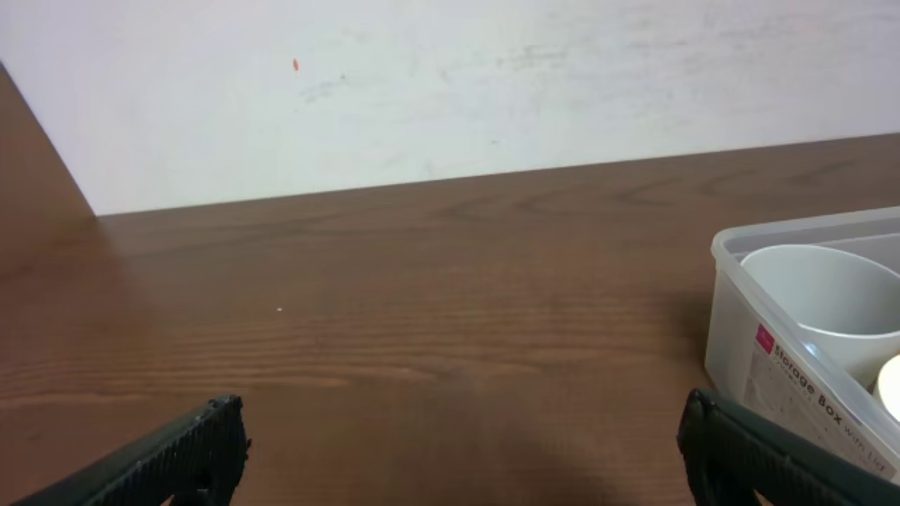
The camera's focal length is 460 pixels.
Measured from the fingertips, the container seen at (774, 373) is 19.2 centimeters away.
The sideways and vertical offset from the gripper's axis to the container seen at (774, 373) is 15.1 centimeters right and 7.1 centimeters down.
